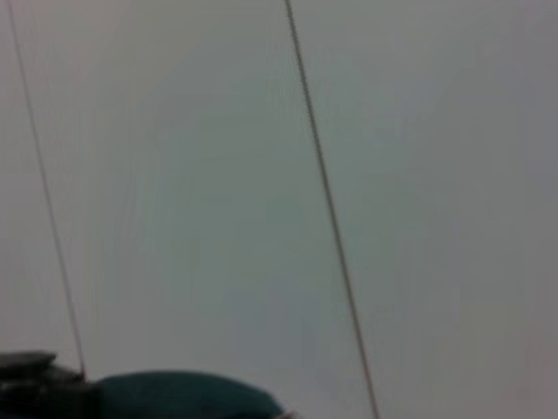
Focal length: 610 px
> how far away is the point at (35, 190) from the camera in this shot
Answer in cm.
67 centimetres.
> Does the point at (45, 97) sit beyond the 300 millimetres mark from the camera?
Yes.
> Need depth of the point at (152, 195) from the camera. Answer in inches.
23 inches.
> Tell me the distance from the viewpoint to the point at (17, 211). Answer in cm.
69 centimetres.
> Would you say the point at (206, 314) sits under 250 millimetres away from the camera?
No.
